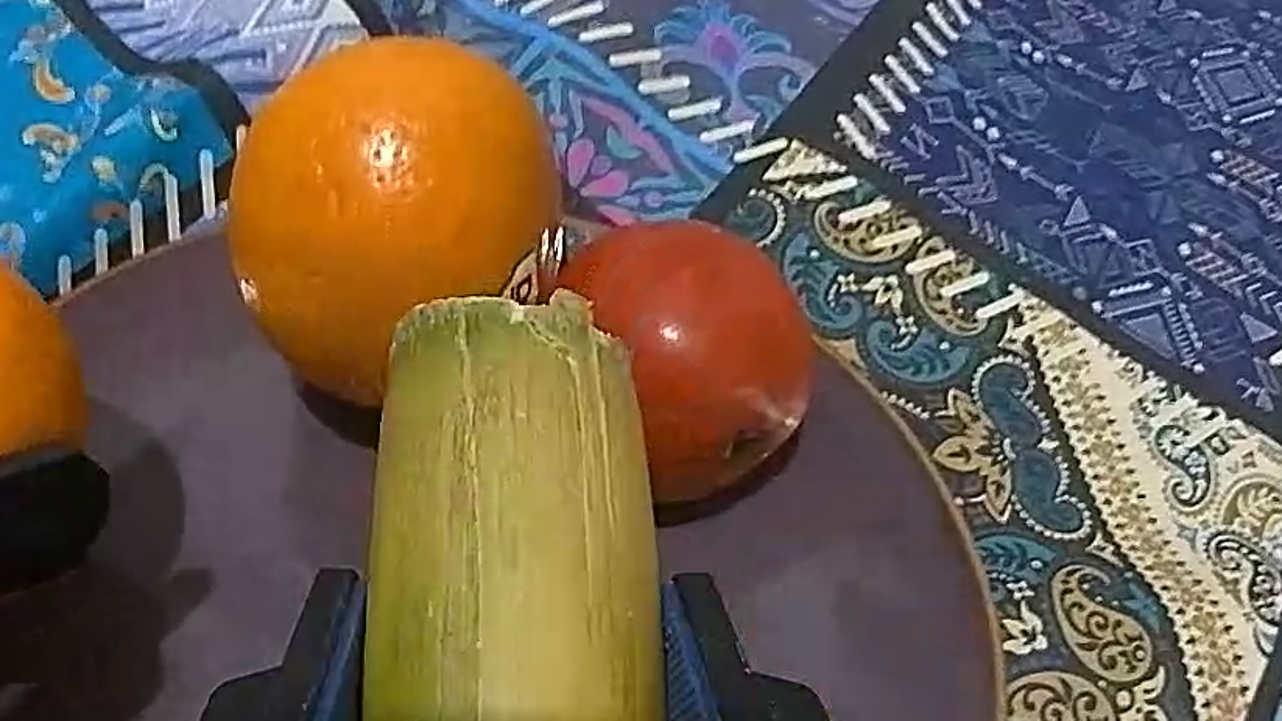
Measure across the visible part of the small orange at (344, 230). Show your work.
Physical size ~ 6.0 cm
Edge pixels: (252, 315), (511, 79)
Size in pixels = sqrt((511 - 252)**2 + (315 - 79)**2) = 350 px
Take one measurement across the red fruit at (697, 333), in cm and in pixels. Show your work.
Physical size ~ 4.5 cm
Edge pixels: (650, 225), (756, 467)
Size in pixels = sqrt((756 - 650)**2 + (467 - 225)**2) = 264 px
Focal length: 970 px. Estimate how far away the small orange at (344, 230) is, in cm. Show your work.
Distance = focal length * physical size / size in pixels = 970 * 6.0 / 350 = 16.6 cm
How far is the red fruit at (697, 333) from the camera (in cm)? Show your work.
Distance = focal length * physical size / size in pixels = 970 * 4.5 / 264 = 16.5 cm
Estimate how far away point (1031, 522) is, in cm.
17.3
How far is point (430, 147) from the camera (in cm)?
15.4
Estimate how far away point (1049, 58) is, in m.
0.241
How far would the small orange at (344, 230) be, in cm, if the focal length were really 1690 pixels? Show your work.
Distance = focal length * physical size / size in pixels = 1690 * 6.0 / 350 = 29.0 cm
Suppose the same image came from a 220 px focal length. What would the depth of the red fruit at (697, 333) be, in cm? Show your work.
Distance = focal length * physical size / size in pixels = 220 * 4.5 / 264 = 3.8 cm
